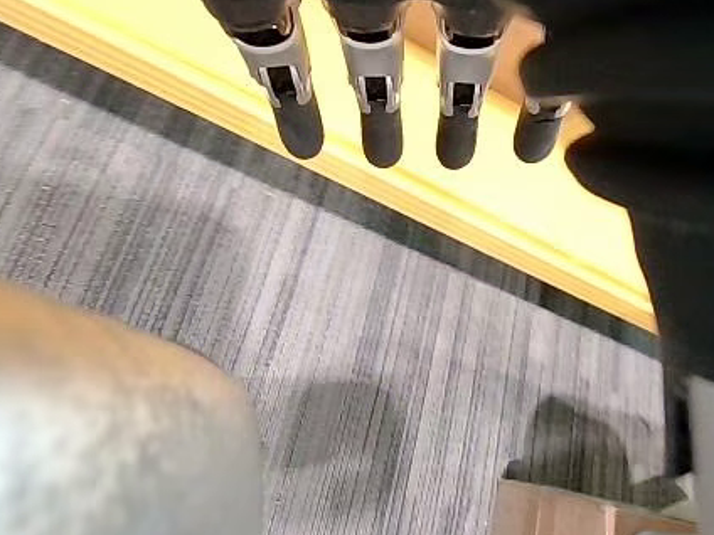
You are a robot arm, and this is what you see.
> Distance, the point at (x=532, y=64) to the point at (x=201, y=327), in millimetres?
524 millimetres.
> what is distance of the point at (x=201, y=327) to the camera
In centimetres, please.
55.3 centimetres.
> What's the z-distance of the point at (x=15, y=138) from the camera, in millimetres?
520 millimetres.
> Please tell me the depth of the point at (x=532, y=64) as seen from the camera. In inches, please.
2.7 inches.
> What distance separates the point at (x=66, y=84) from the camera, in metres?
0.542 metres.
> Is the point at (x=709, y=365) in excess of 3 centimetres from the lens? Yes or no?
Yes.
